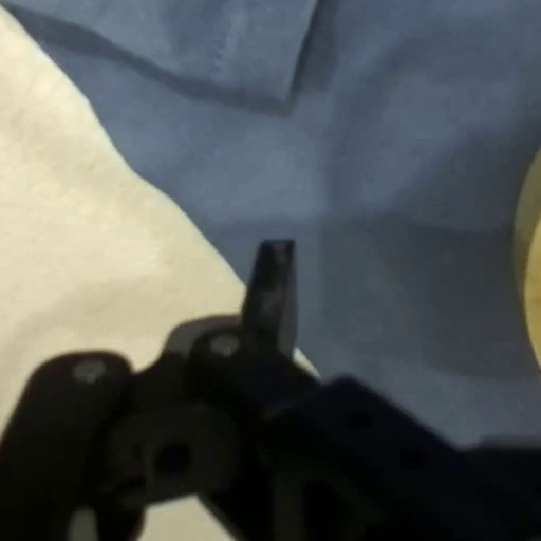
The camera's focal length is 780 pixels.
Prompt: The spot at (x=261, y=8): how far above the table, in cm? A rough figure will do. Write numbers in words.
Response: three centimetres

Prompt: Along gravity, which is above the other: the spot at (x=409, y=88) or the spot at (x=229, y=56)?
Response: the spot at (x=229, y=56)

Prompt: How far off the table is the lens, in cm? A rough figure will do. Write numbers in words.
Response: eighteen centimetres

